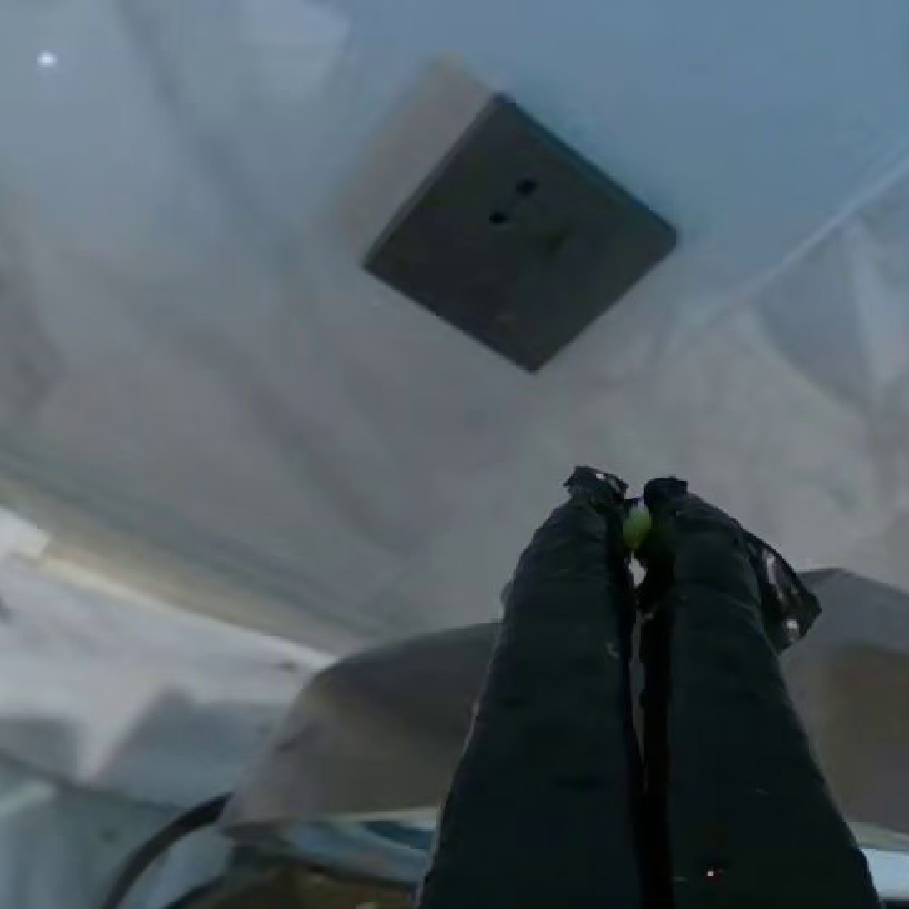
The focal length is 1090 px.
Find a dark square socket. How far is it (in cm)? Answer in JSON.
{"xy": [518, 232], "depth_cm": 42.1}
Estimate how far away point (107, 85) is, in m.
0.39
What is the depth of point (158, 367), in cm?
49.3
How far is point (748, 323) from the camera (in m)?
0.46
